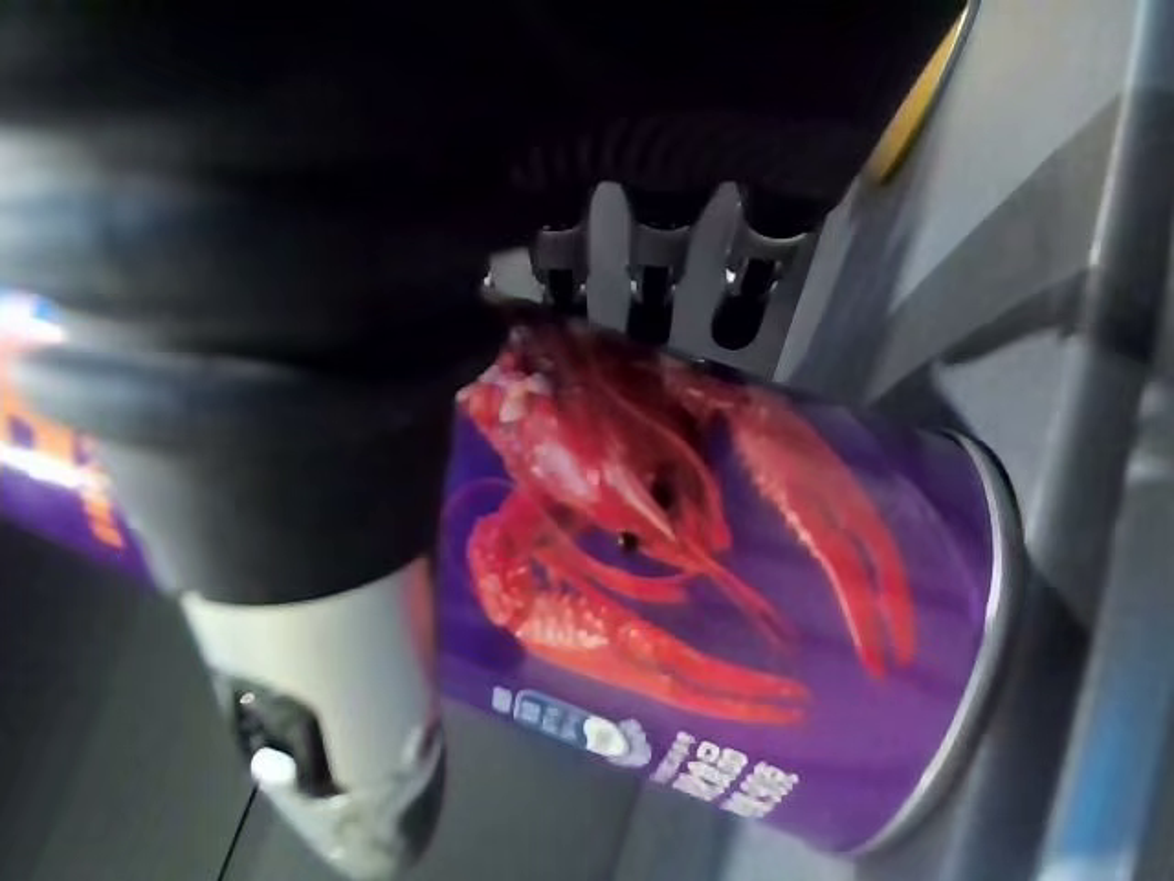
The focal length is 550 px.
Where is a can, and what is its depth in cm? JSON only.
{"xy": [736, 588], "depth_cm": 8.1}
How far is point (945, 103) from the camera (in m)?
0.168
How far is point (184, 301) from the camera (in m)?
0.044
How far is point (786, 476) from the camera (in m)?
0.084
